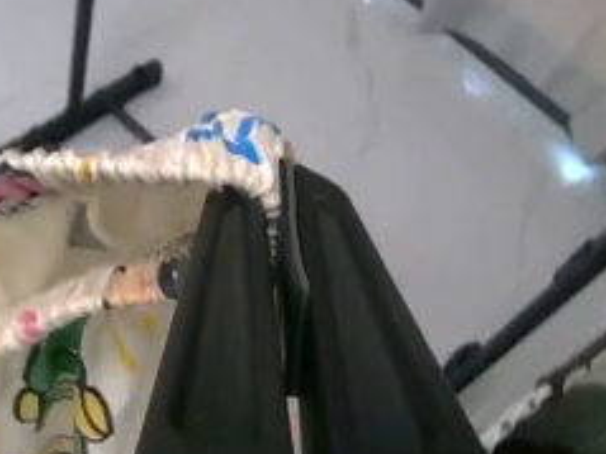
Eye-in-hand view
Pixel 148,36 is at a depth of 1.53 meters.
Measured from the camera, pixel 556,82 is 1.68 meters away.
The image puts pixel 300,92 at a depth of 1.56 meters.
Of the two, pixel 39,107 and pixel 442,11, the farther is pixel 442,11.
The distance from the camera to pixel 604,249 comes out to 0.83 meters.
